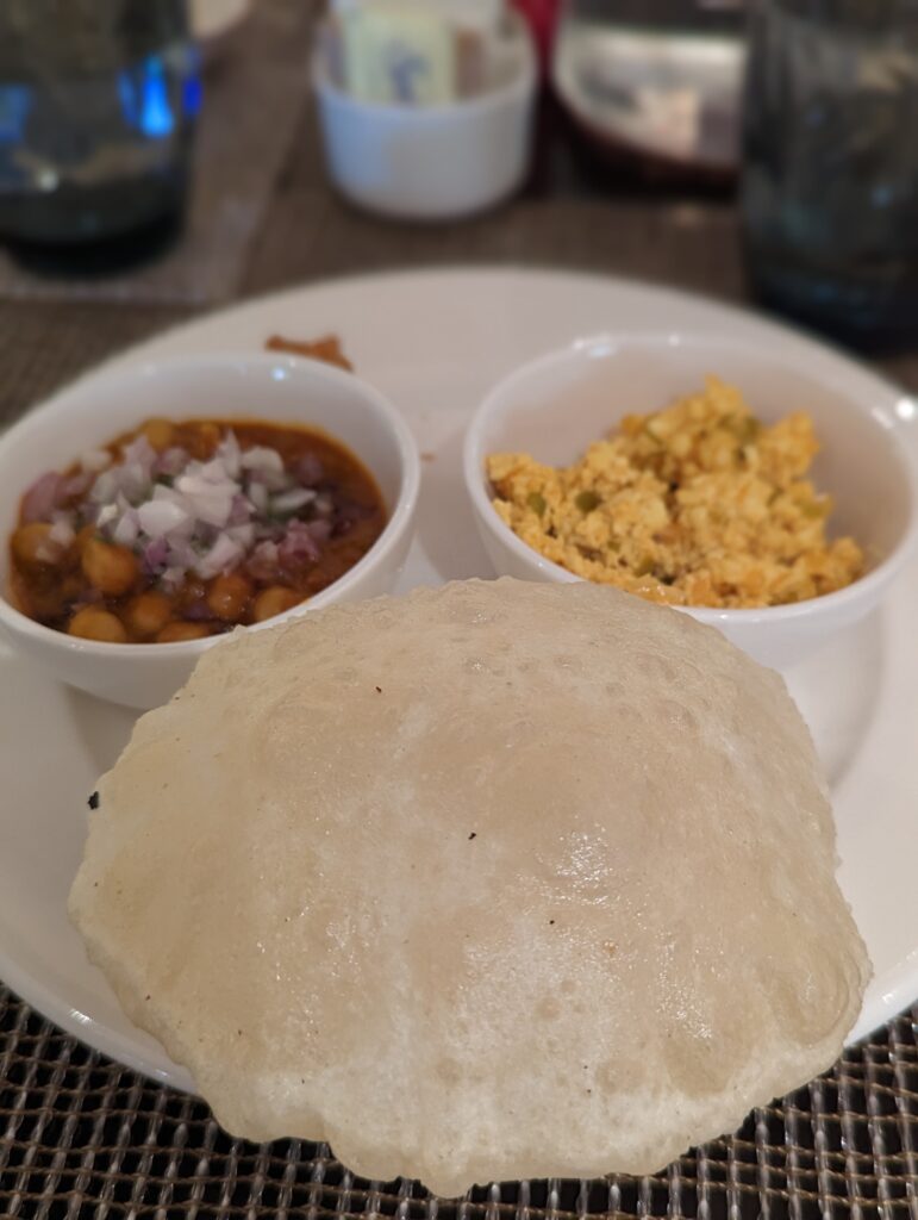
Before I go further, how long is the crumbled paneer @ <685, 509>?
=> about 8.7cm
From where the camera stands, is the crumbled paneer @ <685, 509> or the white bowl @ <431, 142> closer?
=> the crumbled paneer
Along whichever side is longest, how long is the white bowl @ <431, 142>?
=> about 7.1cm
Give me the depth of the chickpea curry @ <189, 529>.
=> about 39.2cm
